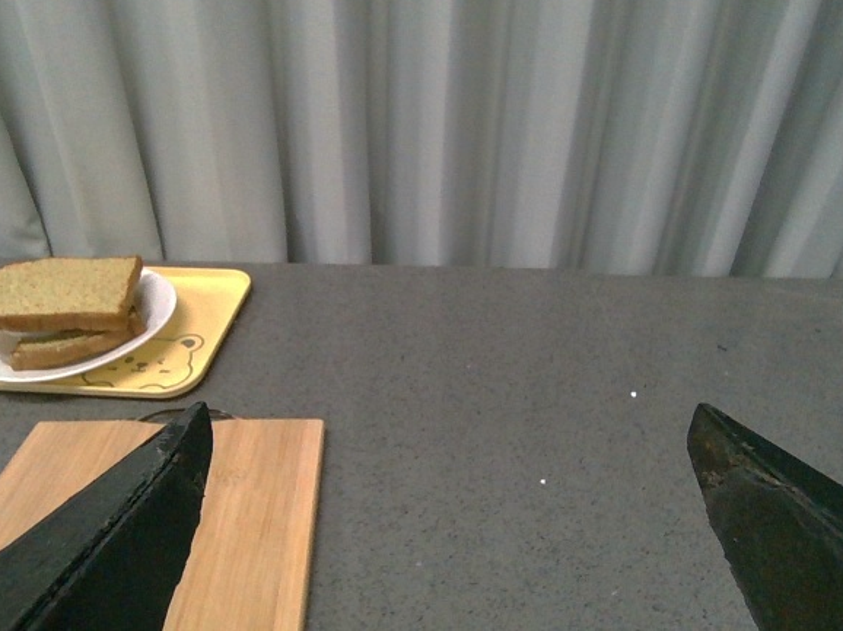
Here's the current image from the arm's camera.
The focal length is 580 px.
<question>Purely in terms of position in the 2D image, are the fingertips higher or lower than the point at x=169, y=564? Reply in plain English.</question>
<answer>The fingertips are higher in the 2D image.</answer>
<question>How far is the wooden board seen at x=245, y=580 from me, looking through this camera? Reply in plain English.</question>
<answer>Depth: 35.1cm.</answer>
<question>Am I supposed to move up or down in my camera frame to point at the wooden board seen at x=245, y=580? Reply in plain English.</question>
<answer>That's a move down.</answer>
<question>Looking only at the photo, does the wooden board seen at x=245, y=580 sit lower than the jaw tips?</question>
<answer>Yes.</answer>
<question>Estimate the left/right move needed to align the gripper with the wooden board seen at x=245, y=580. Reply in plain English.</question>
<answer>Just about 9.6cm left.</answer>
